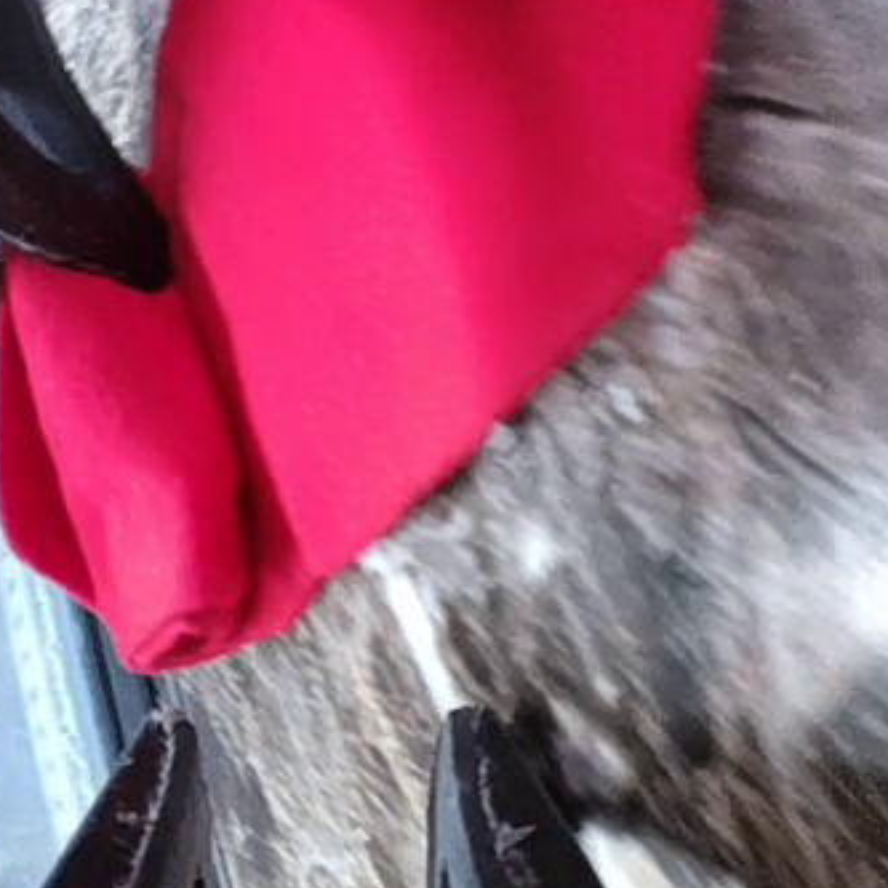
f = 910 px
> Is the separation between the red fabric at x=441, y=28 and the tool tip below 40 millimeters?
no
